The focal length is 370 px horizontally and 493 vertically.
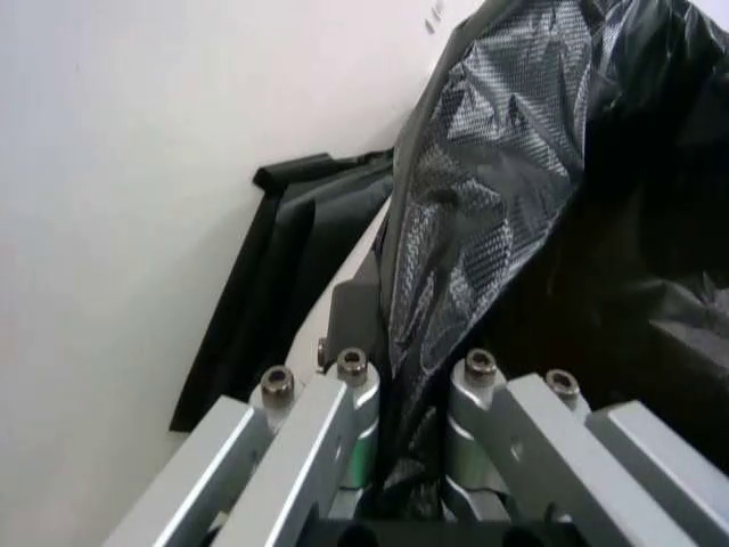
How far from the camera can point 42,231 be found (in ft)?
1.053

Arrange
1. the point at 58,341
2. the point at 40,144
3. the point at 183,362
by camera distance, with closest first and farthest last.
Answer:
the point at 40,144 < the point at 58,341 < the point at 183,362

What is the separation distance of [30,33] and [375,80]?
302 millimetres

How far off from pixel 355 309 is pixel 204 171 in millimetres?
312

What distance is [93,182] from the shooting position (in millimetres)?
327

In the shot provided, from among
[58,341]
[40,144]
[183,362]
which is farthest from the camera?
[183,362]

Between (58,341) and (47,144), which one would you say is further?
(58,341)

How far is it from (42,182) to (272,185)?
19.2 centimetres

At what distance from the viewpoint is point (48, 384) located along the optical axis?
14.31 inches

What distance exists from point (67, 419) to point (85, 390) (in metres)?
0.031

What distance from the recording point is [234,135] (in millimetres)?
368

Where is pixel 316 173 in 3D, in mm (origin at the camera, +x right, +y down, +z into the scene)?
(-48, -80, 395)

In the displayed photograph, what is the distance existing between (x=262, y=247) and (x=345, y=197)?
0.304ft

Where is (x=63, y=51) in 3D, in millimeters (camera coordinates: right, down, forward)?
(-235, -131, 290)

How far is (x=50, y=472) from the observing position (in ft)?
1.289

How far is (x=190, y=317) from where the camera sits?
16.10 inches

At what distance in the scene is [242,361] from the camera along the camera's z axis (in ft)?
1.263

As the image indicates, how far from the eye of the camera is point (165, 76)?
1.070 ft

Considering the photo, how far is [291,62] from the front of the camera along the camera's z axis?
0.371m

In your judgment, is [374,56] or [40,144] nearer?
[40,144]

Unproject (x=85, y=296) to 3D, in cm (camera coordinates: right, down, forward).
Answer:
(-26.5, 1.6, 35.3)

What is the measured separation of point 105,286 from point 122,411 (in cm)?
11.7

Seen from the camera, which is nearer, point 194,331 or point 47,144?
point 47,144
